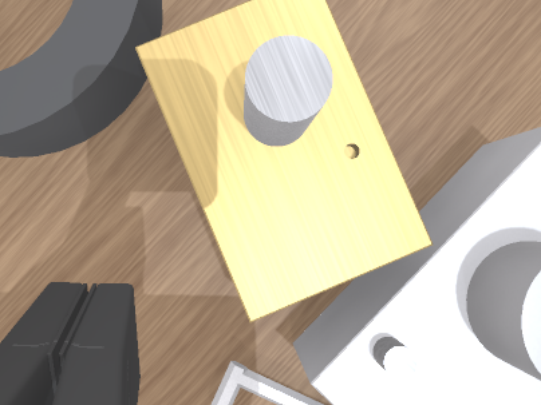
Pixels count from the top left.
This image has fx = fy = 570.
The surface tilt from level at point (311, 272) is 0 deg.
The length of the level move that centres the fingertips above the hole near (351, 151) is 7.1 cm.
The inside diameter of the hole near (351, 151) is 0.4 cm.
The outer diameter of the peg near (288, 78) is 1.9 cm.
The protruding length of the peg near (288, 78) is 4.0 cm.
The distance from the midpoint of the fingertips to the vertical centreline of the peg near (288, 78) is 6.3 cm.
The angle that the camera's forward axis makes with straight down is 4 deg.
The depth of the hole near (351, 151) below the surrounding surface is 0.6 cm.
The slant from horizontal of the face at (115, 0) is 0 deg.
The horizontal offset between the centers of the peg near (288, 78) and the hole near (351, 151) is 2.4 cm.
